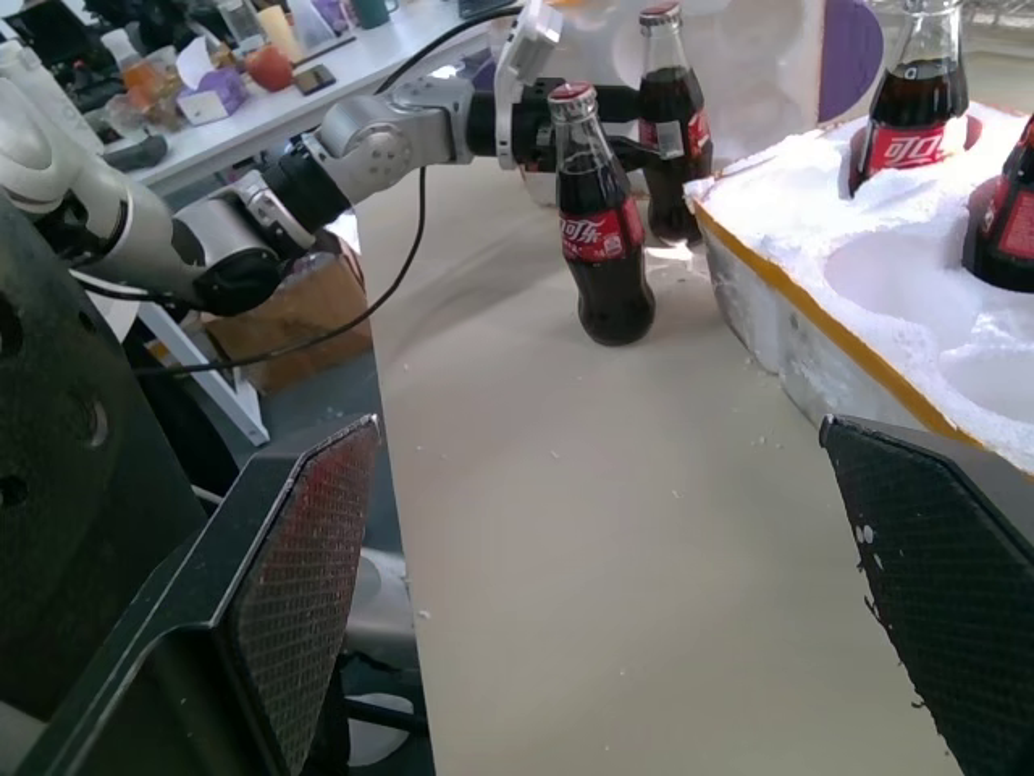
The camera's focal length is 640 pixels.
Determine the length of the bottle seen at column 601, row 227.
Around 17.5 cm, longest side.

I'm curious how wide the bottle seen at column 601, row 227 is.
Probably around 5.0 cm.

